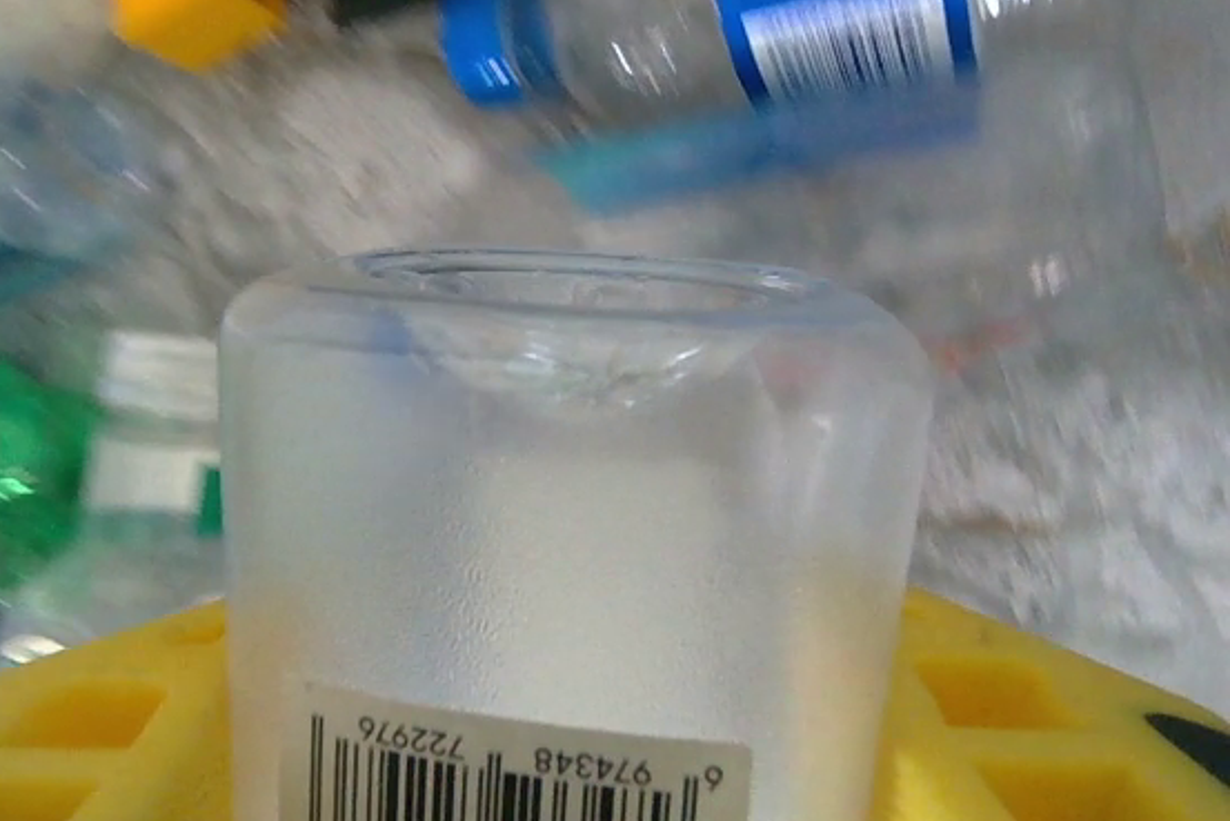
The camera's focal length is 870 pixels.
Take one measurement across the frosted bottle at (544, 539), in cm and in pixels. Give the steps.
True size ≈ 5.1 cm
Edges: (225, 539), (910, 539)
Size in pixels = 910 - 225 = 685 px
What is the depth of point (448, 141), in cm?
24.2
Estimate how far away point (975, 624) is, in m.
0.08
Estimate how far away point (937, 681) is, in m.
0.07
